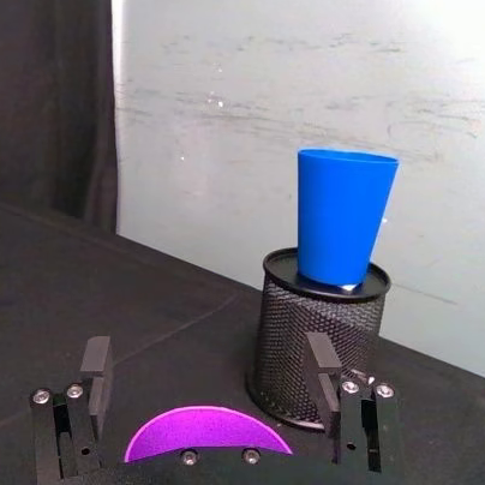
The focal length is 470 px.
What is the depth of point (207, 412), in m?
0.198
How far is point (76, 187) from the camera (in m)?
1.040
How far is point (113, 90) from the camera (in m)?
1.069
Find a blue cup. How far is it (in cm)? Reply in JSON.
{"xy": [346, 185], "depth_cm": 28.3}
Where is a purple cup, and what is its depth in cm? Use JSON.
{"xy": [202, 425], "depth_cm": 20.1}
